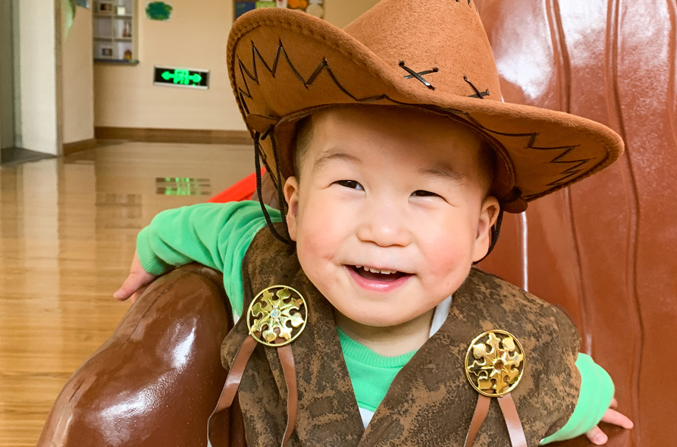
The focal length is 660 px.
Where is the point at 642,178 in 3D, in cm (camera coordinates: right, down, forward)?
(43, -6, 91)

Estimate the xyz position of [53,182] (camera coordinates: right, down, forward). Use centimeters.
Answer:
(-165, -24, 382)

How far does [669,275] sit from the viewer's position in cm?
91

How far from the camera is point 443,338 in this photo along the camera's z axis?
28.0 inches

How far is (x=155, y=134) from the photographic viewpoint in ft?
23.2

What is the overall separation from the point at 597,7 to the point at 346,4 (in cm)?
626

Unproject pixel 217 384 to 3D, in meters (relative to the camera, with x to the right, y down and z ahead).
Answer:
(-0.14, 0.19, 0.77)

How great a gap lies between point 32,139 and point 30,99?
1.05 feet

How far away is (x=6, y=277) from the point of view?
1894 mm

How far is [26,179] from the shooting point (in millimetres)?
3909

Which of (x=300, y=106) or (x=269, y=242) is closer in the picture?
(x=300, y=106)

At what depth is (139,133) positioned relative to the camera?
705 cm

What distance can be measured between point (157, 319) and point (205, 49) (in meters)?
6.50

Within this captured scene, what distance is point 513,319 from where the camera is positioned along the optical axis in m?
0.72

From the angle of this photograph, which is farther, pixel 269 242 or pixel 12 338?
pixel 12 338

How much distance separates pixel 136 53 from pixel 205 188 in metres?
3.85

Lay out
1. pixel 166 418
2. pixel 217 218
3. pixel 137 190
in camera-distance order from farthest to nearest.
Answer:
pixel 137 190 → pixel 217 218 → pixel 166 418

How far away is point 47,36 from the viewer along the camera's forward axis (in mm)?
5028

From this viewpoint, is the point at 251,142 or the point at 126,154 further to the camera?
the point at 251,142

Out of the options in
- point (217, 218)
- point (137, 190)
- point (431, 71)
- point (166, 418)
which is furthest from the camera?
point (137, 190)

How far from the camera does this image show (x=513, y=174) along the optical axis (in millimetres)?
699

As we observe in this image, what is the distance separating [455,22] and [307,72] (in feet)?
0.50

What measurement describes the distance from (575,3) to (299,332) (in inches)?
24.2
